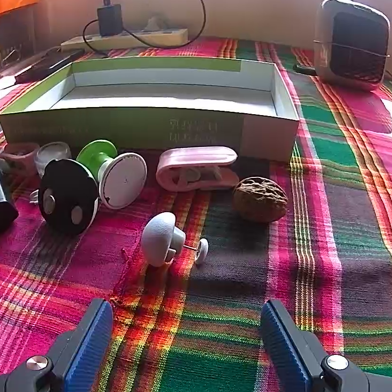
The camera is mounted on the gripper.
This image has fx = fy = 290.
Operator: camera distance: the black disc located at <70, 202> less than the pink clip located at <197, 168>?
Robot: Yes.
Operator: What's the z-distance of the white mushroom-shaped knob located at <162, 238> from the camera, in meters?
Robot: Maybe 0.126 m.
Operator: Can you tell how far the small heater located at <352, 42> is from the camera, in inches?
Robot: I'd estimate 12.8 in.
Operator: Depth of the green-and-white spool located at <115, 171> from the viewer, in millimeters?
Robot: Close to 153 mm.
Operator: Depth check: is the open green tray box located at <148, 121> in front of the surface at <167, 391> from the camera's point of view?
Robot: No.
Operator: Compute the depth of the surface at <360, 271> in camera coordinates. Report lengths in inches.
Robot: Around 5.3 in.
